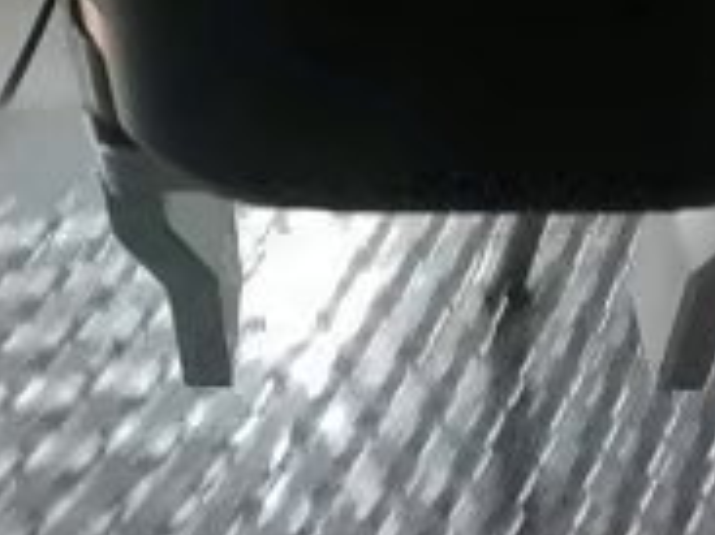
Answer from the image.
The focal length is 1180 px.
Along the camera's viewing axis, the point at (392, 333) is 345 millimeters out.
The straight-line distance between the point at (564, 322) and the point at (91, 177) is 154 millimeters.
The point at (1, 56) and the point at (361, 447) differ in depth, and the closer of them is the point at (361, 447).
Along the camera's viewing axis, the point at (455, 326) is 351 millimeters out.
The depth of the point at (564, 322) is 359 millimeters.
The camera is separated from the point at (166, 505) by 292 millimeters.
